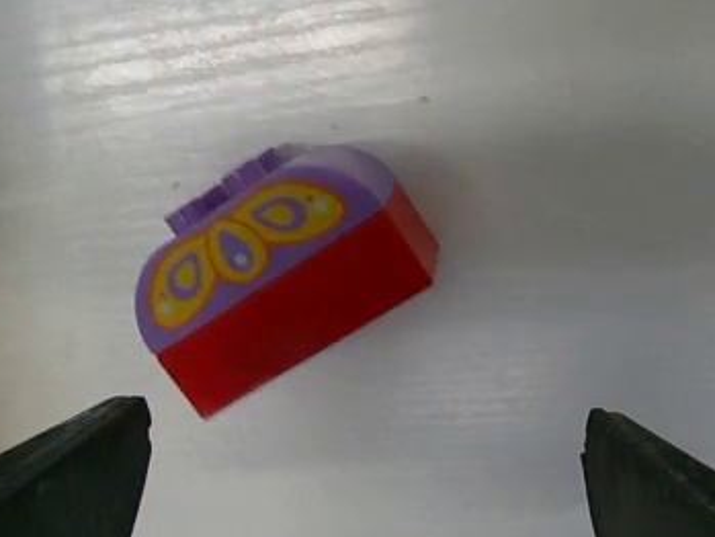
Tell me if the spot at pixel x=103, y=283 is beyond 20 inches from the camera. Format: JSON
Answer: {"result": false}
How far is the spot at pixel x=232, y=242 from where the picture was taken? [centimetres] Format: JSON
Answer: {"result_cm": 17.3}
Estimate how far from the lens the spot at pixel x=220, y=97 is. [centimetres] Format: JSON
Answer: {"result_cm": 19.7}
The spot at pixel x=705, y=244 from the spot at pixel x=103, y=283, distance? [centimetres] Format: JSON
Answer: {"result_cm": 15.3}
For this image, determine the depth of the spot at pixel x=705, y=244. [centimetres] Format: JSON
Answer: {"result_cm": 19.0}
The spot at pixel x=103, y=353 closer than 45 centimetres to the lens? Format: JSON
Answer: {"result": true}
